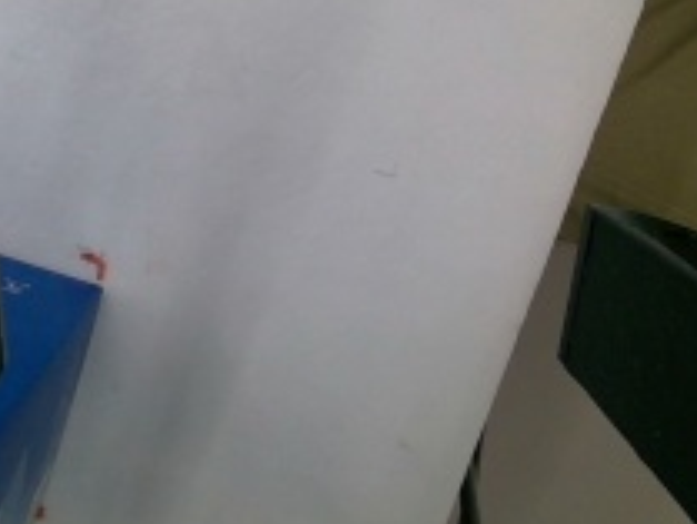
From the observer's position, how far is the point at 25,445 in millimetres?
174

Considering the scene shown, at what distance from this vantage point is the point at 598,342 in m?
0.11

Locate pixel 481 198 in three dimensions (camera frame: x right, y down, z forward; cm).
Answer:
(4.3, -2.1, 24.9)

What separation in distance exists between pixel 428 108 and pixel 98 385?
0.15 m

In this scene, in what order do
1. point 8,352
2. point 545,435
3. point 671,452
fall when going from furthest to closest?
point 545,435
point 8,352
point 671,452

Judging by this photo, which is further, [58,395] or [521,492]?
[521,492]

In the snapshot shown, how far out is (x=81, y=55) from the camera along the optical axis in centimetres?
22.1

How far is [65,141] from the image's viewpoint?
0.23 m

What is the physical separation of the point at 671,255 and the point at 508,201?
15.9 cm

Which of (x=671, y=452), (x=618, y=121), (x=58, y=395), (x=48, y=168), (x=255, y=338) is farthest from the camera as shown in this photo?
(x=618, y=121)

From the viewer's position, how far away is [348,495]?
265 mm

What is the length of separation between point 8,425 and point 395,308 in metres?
0.14

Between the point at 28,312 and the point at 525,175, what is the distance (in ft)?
0.54

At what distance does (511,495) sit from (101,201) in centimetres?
82.9

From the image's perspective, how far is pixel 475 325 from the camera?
258 mm

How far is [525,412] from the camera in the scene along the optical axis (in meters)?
0.92

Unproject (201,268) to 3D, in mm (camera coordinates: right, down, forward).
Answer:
(-50, 2, 241)

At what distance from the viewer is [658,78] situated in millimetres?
383

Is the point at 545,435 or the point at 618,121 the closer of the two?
the point at 618,121

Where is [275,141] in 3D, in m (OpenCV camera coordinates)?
(-0.024, -0.039, 0.236)

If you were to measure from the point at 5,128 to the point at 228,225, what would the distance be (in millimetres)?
81

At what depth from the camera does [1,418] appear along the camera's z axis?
145mm
